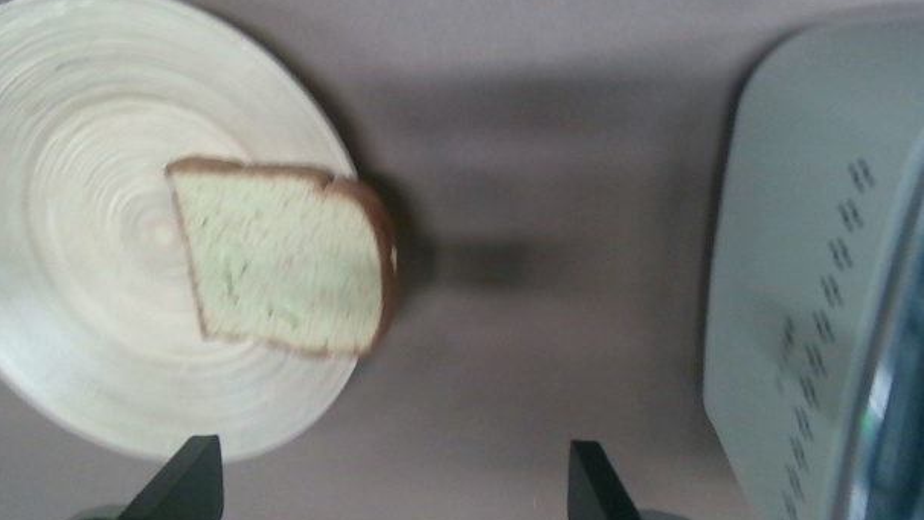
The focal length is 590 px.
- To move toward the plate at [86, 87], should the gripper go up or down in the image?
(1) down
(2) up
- (2)
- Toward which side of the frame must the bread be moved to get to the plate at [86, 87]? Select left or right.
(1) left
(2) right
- (1)
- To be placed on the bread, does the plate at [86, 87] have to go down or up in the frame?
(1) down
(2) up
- (1)
